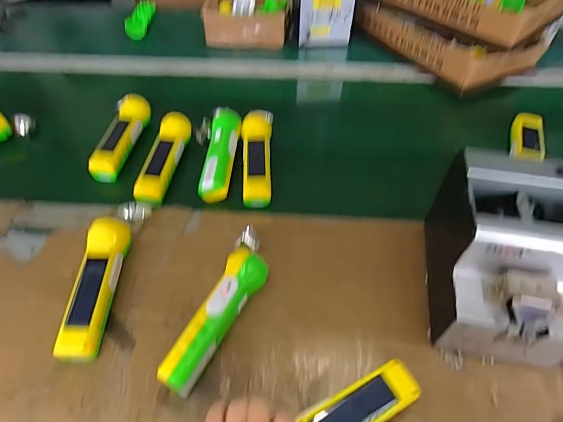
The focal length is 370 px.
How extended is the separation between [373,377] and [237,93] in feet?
2.582

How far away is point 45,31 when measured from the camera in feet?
4.179

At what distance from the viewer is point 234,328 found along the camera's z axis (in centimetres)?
42.7

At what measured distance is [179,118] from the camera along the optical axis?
24.89 inches

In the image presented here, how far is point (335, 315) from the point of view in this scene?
444 millimetres

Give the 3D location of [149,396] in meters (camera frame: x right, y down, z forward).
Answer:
(-0.140, 0.198, 0.385)

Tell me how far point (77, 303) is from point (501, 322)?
0.452 metres

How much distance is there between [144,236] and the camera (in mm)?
512

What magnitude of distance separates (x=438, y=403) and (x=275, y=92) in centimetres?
79.3

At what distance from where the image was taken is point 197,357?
377 mm

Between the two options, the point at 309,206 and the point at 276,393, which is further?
the point at 309,206

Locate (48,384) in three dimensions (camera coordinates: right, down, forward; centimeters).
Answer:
(-25.2, 18.8, 38.9)

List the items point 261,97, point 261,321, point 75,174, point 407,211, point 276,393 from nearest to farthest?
point 276,393
point 261,321
point 407,211
point 75,174
point 261,97

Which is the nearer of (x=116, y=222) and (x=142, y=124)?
(x=116, y=222)

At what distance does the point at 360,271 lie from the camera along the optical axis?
482mm

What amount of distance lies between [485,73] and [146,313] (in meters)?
0.730

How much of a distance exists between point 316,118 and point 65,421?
860 millimetres

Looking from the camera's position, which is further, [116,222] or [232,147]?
[232,147]

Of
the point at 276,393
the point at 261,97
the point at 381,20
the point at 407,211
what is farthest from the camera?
the point at 261,97

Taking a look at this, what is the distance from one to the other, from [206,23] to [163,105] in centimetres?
24.2

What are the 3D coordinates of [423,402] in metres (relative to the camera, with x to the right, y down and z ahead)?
(0.148, 0.199, 0.384)

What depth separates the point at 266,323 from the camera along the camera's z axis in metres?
0.435

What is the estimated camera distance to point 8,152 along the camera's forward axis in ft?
2.153
